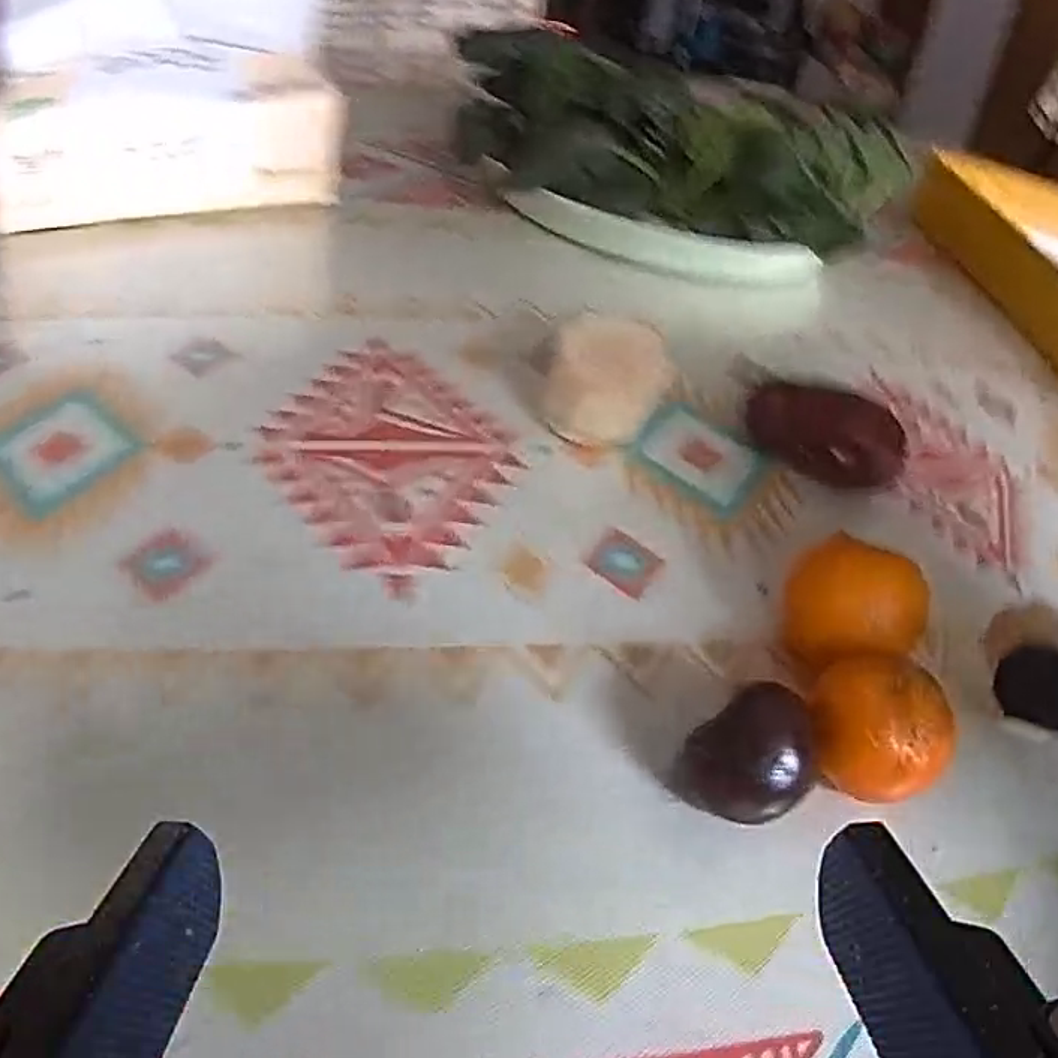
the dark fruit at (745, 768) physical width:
0.029 meters
